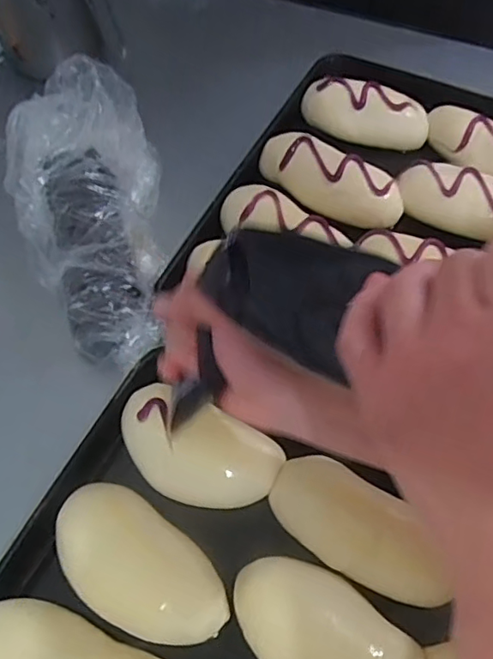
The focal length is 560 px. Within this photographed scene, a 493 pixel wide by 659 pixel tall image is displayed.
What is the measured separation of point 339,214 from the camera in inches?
22.39

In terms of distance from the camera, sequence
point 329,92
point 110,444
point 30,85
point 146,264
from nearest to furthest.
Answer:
point 110,444
point 146,264
point 329,92
point 30,85

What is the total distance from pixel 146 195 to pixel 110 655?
42.4 cm

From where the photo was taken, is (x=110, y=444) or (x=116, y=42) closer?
(x=110, y=444)

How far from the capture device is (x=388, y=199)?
1.828 ft

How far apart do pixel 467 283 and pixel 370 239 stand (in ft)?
1.12

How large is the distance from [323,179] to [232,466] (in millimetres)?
302

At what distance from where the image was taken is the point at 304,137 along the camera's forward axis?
0.58 meters

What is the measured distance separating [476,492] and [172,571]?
281mm

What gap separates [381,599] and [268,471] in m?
0.12

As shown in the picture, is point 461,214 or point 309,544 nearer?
point 309,544

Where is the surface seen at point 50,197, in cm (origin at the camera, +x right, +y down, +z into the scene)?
(-17.2, -11.5, 51.5)

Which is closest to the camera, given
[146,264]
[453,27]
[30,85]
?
[146,264]

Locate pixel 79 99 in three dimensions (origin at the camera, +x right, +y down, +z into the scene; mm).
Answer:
(-156, -215, 554)

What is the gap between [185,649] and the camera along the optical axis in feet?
1.24

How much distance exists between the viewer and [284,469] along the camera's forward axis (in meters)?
0.42

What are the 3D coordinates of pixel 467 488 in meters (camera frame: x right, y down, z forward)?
(0.072, 0.052, 0.173)

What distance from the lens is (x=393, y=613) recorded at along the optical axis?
37.2 centimetres

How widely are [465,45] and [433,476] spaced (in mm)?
702

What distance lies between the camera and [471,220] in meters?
0.54

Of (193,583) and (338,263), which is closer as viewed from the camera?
(338,263)

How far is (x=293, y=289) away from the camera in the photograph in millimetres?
289

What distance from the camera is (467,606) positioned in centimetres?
16.9
